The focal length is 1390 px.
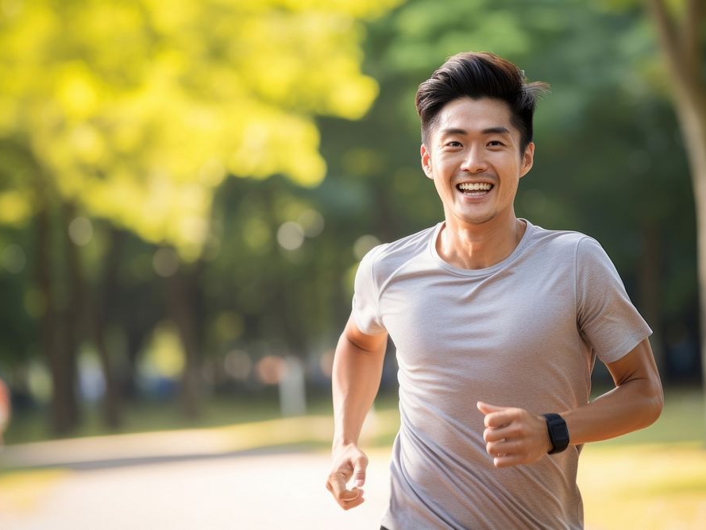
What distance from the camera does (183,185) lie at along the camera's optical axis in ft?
86.3

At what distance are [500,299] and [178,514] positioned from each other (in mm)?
10372

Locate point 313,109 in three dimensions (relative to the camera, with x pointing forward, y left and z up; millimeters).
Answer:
(23694, 676, 2649)

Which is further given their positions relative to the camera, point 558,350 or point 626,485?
point 626,485

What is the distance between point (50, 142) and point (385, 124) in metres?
14.1

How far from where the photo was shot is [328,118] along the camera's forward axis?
3769cm

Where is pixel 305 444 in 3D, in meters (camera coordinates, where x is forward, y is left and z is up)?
(24.96, 0.85, -3.22)

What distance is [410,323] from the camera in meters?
3.70

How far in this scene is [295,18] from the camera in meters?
21.4

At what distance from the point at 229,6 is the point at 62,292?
27972 mm

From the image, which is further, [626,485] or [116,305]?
[116,305]

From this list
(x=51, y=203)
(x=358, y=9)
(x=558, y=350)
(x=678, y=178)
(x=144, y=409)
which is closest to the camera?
(x=558, y=350)

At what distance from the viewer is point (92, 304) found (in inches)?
1611

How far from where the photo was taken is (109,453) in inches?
1031

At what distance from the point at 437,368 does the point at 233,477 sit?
14641 mm

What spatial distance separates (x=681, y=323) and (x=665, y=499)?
1506 inches

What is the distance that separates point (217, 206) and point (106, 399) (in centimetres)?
620

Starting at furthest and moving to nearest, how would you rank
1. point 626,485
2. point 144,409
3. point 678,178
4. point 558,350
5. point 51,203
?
point 144,409 → point 678,178 → point 51,203 → point 626,485 → point 558,350

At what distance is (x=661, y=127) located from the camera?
37.7 metres

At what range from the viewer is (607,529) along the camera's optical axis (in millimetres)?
10881

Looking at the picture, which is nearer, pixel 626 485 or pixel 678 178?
pixel 626 485

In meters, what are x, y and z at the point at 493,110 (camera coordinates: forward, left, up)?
(3.66, -0.37, 0.41)

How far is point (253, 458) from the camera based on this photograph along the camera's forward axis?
71.4 feet
